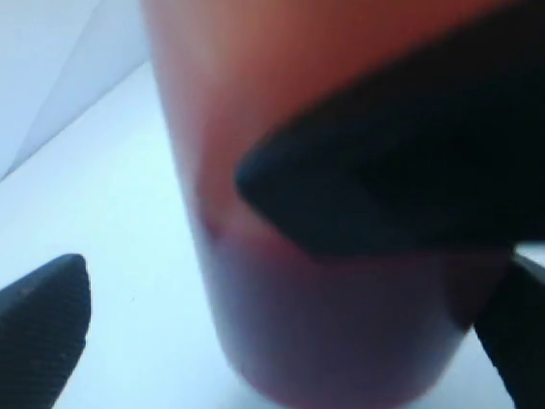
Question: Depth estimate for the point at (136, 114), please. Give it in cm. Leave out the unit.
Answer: 36.0

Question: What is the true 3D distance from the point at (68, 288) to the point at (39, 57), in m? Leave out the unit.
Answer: 0.325

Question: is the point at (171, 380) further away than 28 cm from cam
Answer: no

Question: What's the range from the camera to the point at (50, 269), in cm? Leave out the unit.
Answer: 9.5

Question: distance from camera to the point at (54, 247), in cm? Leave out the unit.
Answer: 29.5

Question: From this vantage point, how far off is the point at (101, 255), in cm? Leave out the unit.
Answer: 27.3

